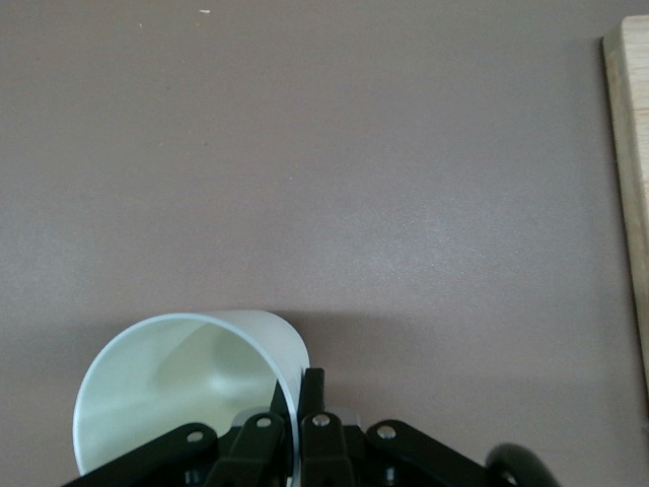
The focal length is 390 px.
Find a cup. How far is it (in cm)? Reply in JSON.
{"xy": [176, 369], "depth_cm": 18.2}
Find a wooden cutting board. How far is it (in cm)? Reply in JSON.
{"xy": [627, 43], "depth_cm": 20.4}
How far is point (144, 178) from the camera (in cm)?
22.2
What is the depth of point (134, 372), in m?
0.15
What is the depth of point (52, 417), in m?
0.21
